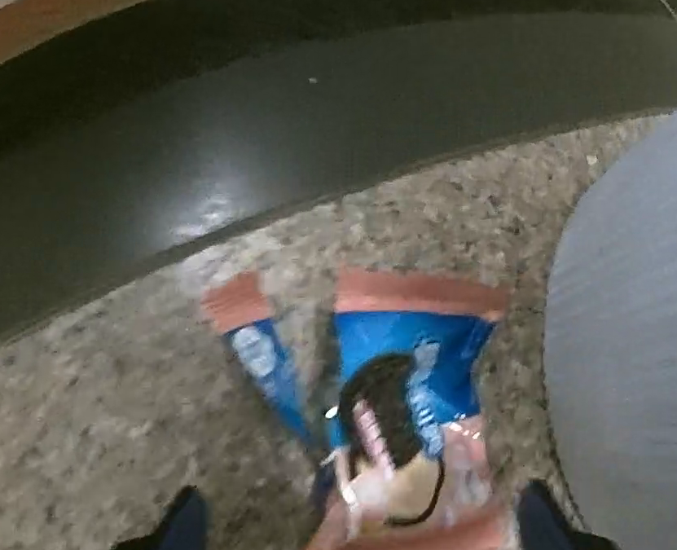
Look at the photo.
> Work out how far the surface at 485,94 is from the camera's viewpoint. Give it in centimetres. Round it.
around 20 centimetres
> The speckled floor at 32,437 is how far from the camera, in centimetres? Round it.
around 14 centimetres
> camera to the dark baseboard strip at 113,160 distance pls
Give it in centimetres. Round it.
around 17 centimetres
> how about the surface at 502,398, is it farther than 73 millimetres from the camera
yes
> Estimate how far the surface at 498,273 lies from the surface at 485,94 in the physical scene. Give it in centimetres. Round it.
around 8 centimetres
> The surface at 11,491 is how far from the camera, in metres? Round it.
around 0.13 metres
